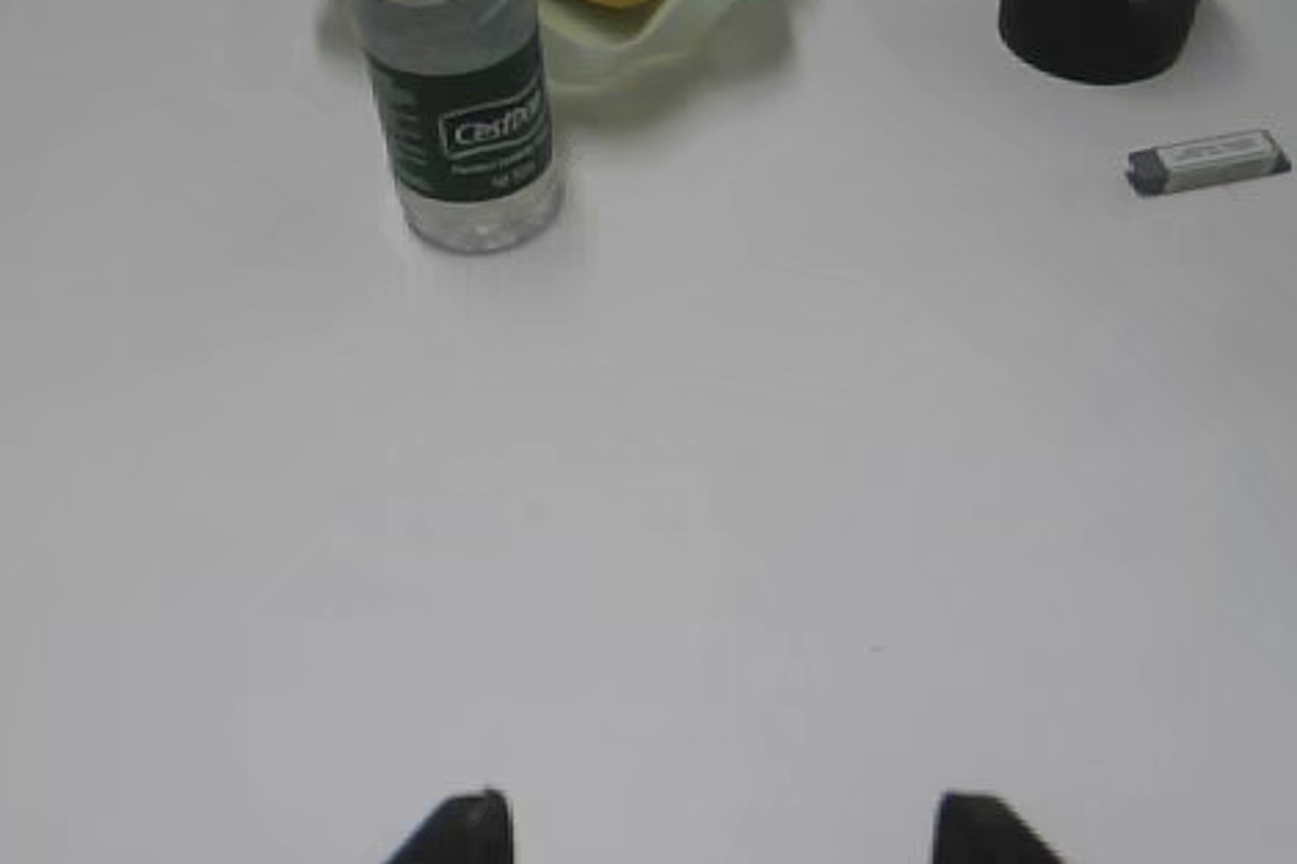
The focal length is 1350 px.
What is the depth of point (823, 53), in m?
0.563
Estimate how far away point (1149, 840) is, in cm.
36.0
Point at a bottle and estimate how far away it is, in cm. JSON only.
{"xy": [464, 111], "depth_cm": 44.3}
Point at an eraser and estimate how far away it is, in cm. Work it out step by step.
Position in the image: (1207, 164)
Edges: (1126, 177), (1281, 149)
Apparent size = sqrt((1281 - 1126)^2 + (177 - 149)^2) = 158 px
Physical size ≈ 6.0 cm
Depth = focal length * physical size / apparent size = 1350 * 6.0 / 158 = 51.3 cm
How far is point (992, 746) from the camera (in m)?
0.376
